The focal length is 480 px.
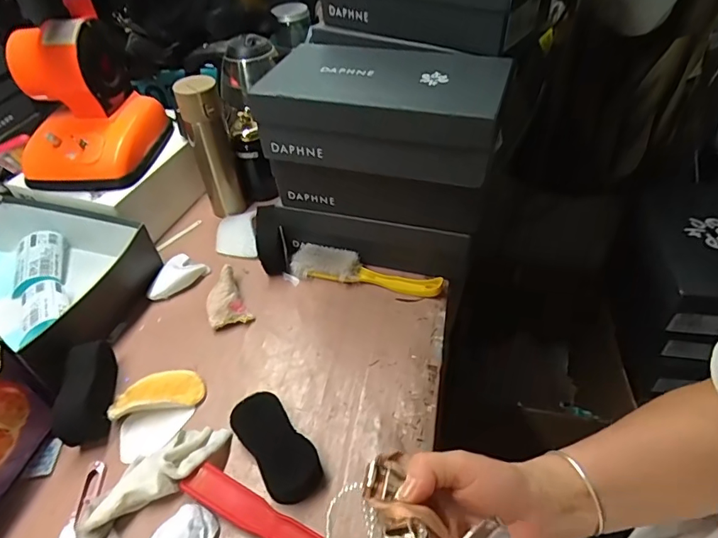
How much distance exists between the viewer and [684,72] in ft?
2.558

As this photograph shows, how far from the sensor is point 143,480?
0.511 metres

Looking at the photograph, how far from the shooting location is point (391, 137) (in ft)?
1.798

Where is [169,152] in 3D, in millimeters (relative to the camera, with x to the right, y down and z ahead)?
(-323, -199, 809)

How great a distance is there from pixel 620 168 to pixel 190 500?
0.925 metres

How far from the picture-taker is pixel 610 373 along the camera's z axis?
122.7 cm

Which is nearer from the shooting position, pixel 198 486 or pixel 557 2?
pixel 198 486

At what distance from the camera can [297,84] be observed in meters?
0.563

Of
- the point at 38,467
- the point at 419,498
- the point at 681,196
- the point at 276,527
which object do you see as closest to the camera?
the point at 419,498

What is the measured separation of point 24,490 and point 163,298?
0.286 metres

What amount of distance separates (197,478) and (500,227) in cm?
73.0

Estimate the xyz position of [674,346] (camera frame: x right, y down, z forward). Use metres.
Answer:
(0.551, 0.136, 0.831)

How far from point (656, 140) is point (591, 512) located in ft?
2.594

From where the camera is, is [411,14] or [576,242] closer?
[411,14]

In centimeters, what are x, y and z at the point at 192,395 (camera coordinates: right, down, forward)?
(-21.0, 15.9, 59.9)

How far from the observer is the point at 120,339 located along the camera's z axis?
66.5 centimetres

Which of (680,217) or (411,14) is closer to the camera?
(411,14)

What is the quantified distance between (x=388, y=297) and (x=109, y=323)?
405mm

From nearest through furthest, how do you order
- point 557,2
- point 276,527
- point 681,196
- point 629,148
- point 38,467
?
1. point 276,527
2. point 38,467
3. point 557,2
4. point 629,148
5. point 681,196

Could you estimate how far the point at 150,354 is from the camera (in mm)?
644

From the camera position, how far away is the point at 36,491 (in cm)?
52.9

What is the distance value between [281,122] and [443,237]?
0.265 metres

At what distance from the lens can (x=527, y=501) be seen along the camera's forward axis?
0.314m
